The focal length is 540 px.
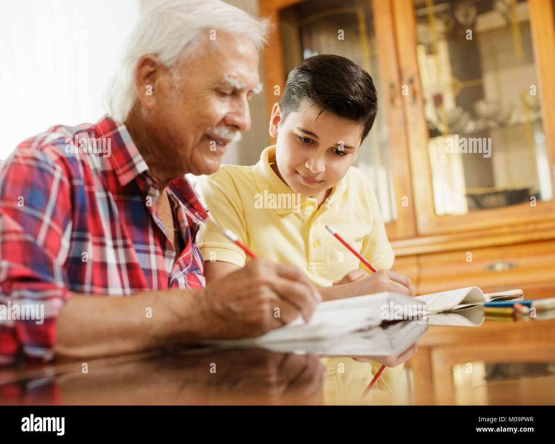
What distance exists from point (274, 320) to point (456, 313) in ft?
1.23

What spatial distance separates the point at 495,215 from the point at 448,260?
271 millimetres

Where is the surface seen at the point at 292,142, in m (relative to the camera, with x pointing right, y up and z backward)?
(0.03, 0.18, -1.22)

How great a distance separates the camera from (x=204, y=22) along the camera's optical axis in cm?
88

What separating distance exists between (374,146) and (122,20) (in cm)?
125

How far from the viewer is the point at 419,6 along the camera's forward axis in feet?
8.09

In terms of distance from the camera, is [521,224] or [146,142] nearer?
[146,142]

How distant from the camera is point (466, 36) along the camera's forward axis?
2404 millimetres

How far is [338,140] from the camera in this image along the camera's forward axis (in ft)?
3.94

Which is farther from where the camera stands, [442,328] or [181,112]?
[181,112]

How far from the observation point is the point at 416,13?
247 centimetres

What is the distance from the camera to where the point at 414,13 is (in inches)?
97.0

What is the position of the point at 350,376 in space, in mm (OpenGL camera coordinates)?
(60, -127, -446)

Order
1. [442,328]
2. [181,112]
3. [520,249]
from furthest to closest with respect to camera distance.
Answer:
[520,249], [181,112], [442,328]

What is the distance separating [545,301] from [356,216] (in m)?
0.58

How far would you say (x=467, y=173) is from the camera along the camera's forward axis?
2377mm

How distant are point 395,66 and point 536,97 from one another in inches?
24.4

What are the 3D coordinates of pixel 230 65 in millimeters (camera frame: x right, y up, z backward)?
(-77, 255, -881)

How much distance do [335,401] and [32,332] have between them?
0.38 metres

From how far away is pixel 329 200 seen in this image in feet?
4.34

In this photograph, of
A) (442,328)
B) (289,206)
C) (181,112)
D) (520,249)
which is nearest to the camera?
(442,328)

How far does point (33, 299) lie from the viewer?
1.91 ft

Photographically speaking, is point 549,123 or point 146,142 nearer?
point 146,142
